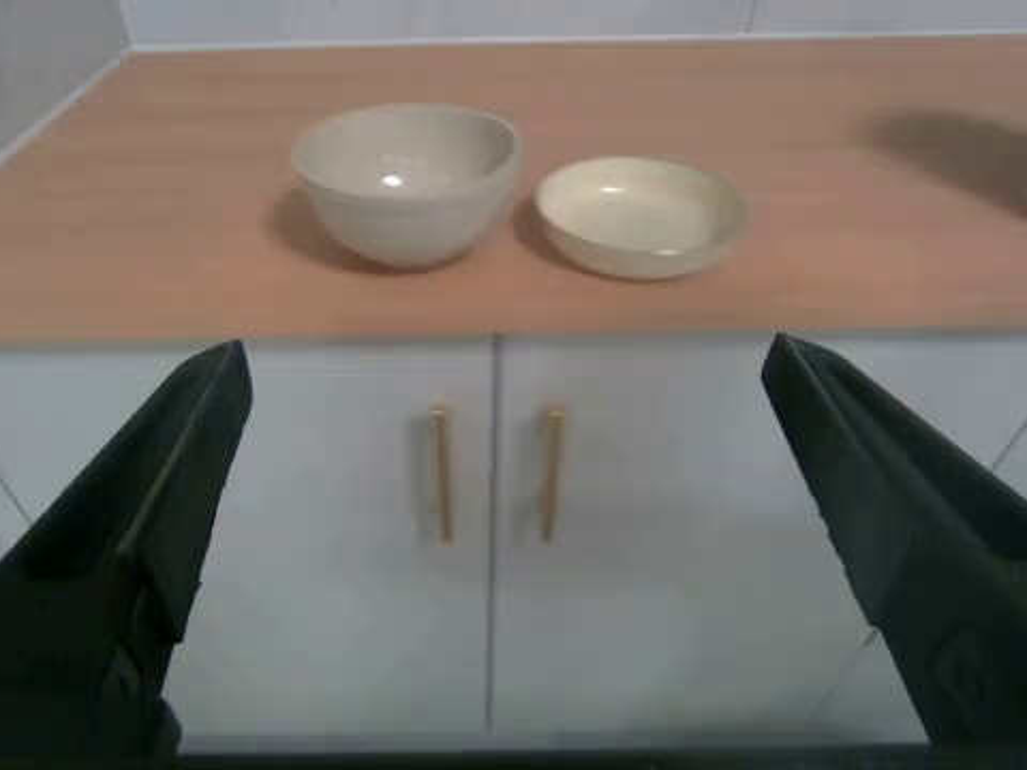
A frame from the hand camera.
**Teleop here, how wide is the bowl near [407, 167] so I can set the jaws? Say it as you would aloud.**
One hundred twenty-five millimetres

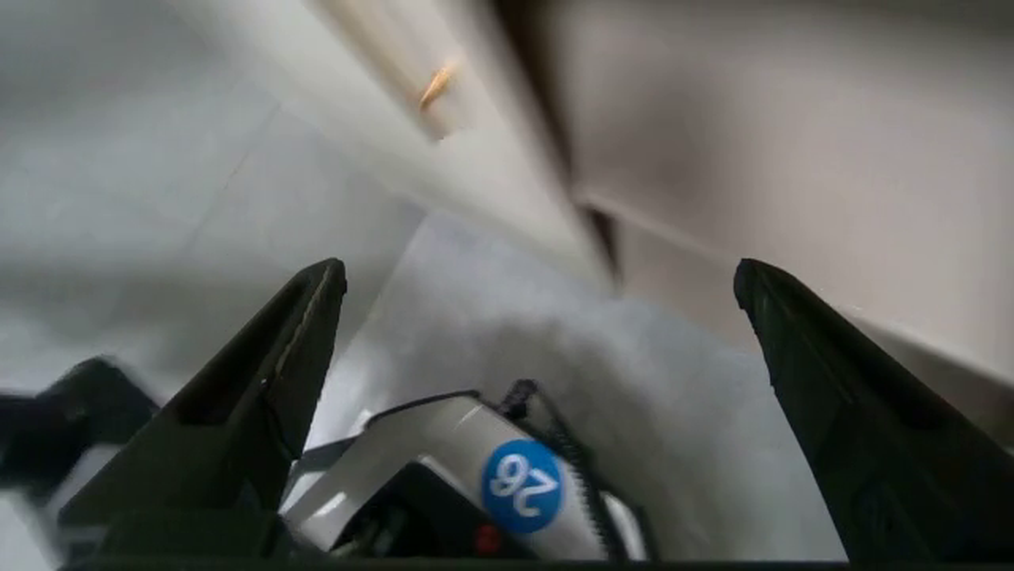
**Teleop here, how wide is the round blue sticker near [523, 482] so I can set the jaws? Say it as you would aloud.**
Eighty-nine millimetres

